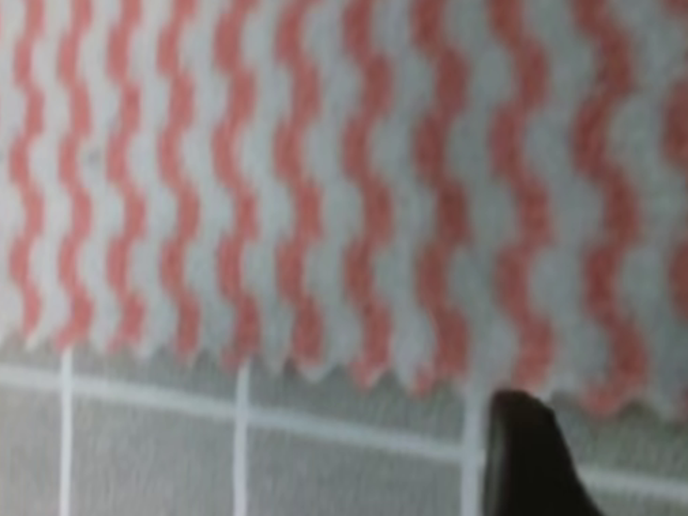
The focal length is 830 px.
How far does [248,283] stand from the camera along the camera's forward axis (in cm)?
16.5

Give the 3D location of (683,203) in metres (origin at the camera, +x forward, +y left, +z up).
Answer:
(0.129, -0.052, 0.008)

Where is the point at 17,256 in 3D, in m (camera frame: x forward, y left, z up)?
(0.194, 0.077, 0.000)

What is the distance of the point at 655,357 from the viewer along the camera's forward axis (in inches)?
5.17

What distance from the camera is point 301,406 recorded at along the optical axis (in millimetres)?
161

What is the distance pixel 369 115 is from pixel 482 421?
0.058m

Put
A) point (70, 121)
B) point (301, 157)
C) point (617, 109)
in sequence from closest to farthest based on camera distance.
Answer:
point (617, 109) < point (301, 157) < point (70, 121)

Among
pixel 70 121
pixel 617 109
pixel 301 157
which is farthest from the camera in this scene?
pixel 70 121

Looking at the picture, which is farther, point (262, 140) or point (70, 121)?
point (70, 121)

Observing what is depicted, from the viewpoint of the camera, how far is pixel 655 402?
132 millimetres

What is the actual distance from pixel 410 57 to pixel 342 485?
80 mm

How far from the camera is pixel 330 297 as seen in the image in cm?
15.7

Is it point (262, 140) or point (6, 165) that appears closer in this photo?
point (262, 140)

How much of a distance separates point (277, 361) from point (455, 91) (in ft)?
0.202

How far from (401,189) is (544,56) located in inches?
1.29

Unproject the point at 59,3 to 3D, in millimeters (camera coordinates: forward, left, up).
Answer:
(185, 63, 57)

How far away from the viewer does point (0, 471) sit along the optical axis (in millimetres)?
199

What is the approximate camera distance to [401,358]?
5.94 inches

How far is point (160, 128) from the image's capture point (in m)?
0.174

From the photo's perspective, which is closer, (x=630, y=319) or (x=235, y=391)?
(x=630, y=319)

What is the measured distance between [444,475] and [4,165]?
124mm

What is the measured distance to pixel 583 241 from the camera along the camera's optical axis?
136 mm
